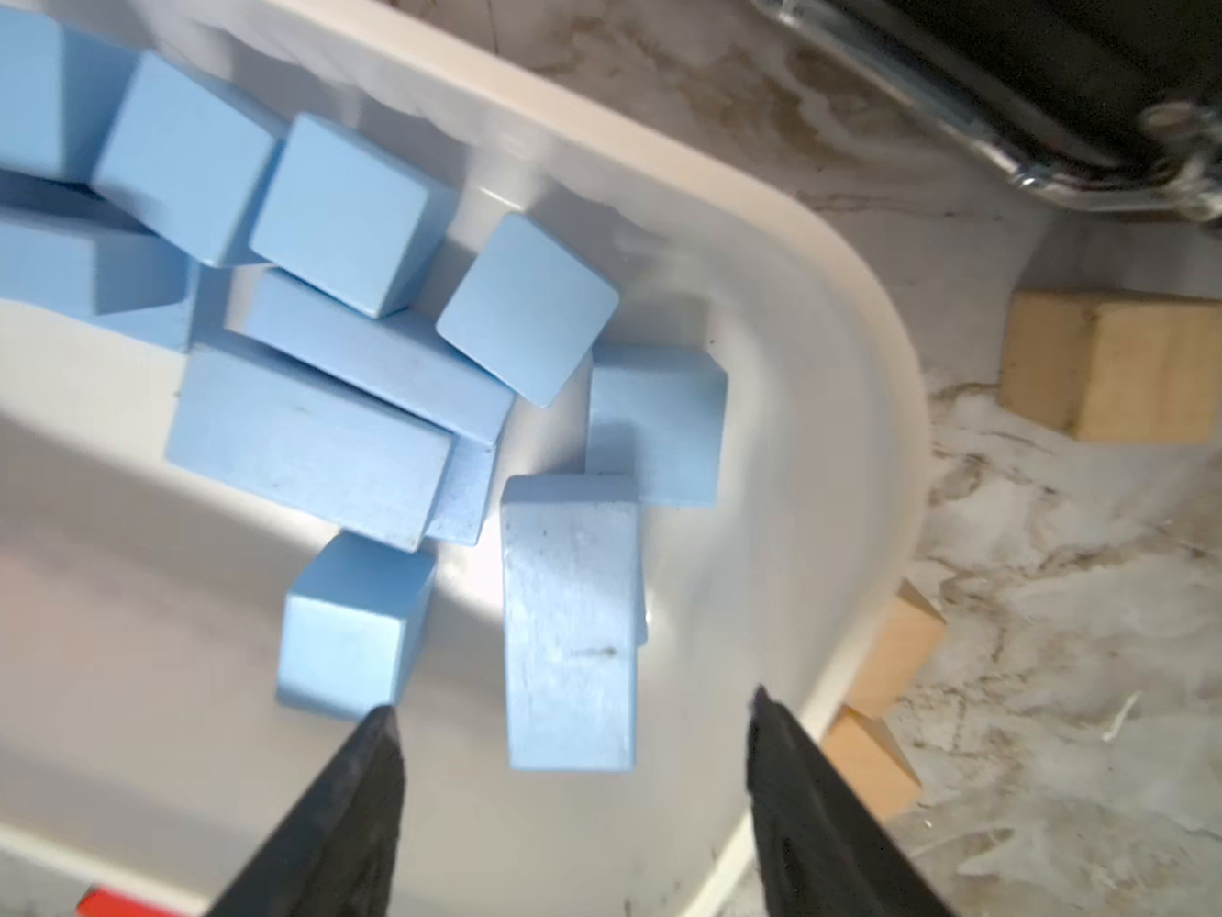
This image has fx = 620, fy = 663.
(1) Does the blue block at pixel x=527, y=311 measure less than 2 cm from side to side?
Solution: No.
(2) what is distance of the blue block at pixel x=527, y=311 to the camera
(Unit: centimetres) Round it. Digits only.
Solution: 13
